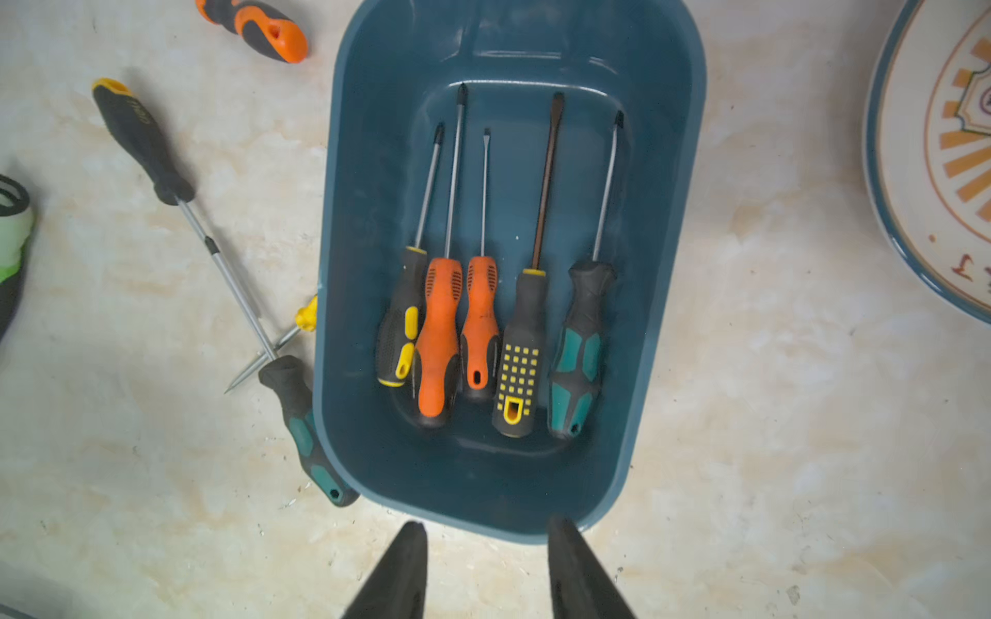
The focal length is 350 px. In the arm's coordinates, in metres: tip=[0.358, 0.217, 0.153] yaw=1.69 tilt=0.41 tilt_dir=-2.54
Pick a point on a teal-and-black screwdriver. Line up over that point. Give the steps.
Teal-and-black screwdriver: at (576, 379)
Where the gripper would land: (528, 400)
Offset right in the image ≈ 0.026 m
Offset up in the image ≈ 0.014 m
Image right, in the arm's axes = (cos(yaw), sin(yaw)) = (cos(1.69), sin(1.69)) = (-0.119, 0.993)
Image up, in the arm's axes = (-sin(yaw), cos(yaw)) = (-0.993, -0.119)
Move = offset right × image right + offset up × image up = 0.026 × (-0.119, 0.993) + 0.014 × (-0.993, -0.119) = (-0.017, 0.024) m
Goal = tip + move = (0.358, 0.217) + (-0.017, 0.024) = (0.341, 0.241) m
Distance to move = √((-0.017)² + 0.024²) = 0.029 m
Already lined up (within 0.02 m)? 0.029 ≥ 0.02, so no
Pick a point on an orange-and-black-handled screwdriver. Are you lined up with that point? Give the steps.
Orange-and-black-handled screwdriver: at (273, 35)
Where the gripper would land: (528, 400)
Offset right in the image ≈ -0.161 m
Offset up in the image ≈ 0.204 m
Image right, in the arm's axes = (cos(yaw), sin(yaw)) = (cos(1.69), sin(1.69)) = (-0.119, 0.993)
Image up, in the arm's axes = (-sin(yaw), cos(yaw)) = (-0.993, -0.119)
Move = offset right × image right + offset up × image up = -0.161 × (-0.119, 0.993) + 0.204 × (-0.993, -0.119) = (-0.183, -0.184) m
Goal = tip + move = (0.358, 0.217) + (-0.183, -0.184) = (0.175, 0.033) m
Distance to move = √((-0.183)² + (-0.184)²) = 0.260 m
Lined up (within 0.02 m)? 0.260 ≥ 0.02, so no
